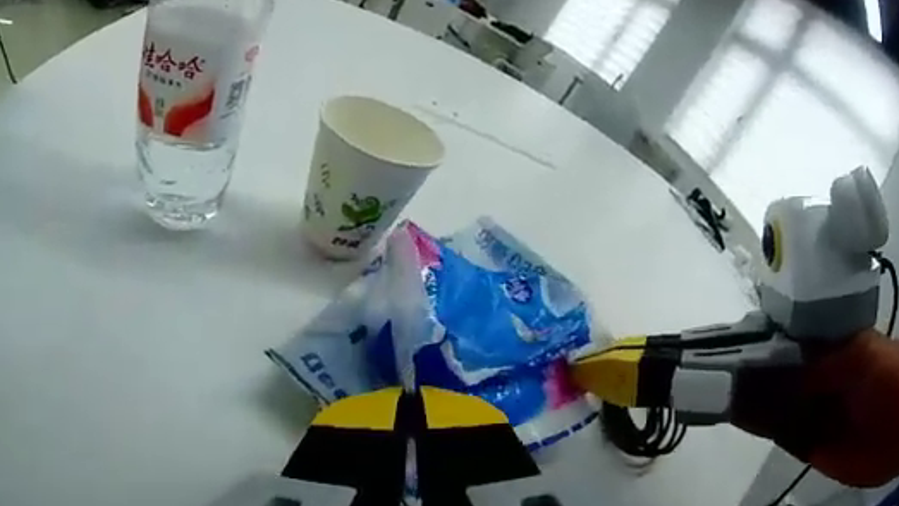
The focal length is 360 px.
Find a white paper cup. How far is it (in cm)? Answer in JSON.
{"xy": [361, 171], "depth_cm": 17.2}
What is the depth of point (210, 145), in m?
0.148
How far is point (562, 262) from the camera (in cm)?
35.3
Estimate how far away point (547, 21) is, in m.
4.055
